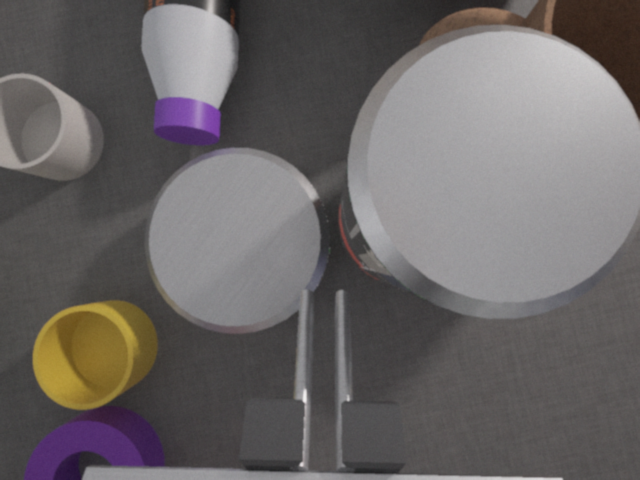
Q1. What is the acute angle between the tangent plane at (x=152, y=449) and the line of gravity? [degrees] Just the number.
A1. 0

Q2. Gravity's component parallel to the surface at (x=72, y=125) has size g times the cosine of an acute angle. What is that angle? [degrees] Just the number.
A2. 1

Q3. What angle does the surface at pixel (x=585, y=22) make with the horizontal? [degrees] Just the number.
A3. 87

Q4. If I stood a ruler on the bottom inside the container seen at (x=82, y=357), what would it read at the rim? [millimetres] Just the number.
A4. 23

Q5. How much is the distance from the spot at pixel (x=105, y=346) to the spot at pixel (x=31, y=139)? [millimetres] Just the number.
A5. 119

